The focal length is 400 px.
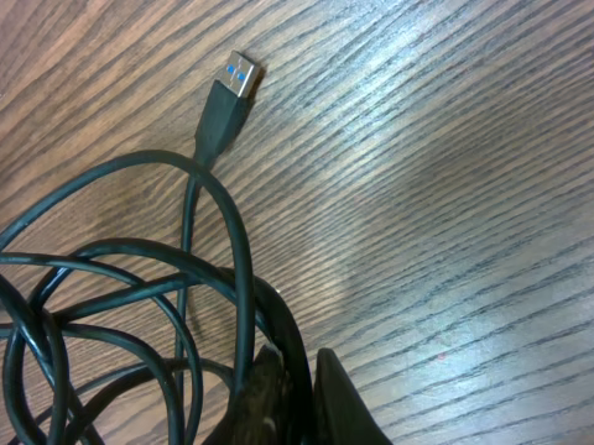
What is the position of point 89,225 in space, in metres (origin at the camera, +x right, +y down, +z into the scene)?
(-0.102, 0.002, 0.200)

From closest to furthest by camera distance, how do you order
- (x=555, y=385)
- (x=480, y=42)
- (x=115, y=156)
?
(x=480, y=42)
(x=555, y=385)
(x=115, y=156)

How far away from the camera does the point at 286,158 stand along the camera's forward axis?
15.9 centimetres

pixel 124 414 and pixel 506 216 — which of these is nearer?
pixel 506 216

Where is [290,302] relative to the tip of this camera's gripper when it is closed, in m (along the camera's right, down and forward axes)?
(-0.006, 0.001, 0.084)

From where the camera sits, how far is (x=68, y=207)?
0.657 ft

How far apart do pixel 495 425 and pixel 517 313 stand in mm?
54

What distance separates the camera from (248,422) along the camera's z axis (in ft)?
0.20

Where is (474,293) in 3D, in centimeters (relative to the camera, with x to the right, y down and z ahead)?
(6.9, 2.7, 15.2)

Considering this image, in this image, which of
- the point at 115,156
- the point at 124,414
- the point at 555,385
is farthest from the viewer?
the point at 124,414

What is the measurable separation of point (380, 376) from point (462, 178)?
93 millimetres

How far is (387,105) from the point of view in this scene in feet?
0.47

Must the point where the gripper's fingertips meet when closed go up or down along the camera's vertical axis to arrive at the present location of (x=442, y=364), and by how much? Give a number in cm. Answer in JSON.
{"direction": "down", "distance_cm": 2.5}

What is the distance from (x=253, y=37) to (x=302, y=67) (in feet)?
0.07

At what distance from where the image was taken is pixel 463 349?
160mm

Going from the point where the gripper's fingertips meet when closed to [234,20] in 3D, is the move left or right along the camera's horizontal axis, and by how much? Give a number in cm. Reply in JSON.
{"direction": "left", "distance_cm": 2.6}

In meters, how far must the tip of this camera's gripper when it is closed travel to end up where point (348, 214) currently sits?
0.08

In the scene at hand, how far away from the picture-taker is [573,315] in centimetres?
14.3

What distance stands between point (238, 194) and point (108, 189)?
67 millimetres

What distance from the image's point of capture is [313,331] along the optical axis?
0.589 ft

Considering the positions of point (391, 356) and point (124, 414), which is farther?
point (124, 414)

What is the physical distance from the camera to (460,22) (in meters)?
0.13

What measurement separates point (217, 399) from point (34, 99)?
0.559 ft

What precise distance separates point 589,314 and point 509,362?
3.5 centimetres

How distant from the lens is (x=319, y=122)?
15.1 centimetres

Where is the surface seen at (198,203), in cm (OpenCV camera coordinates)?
(-4.3, -0.8, 17.8)
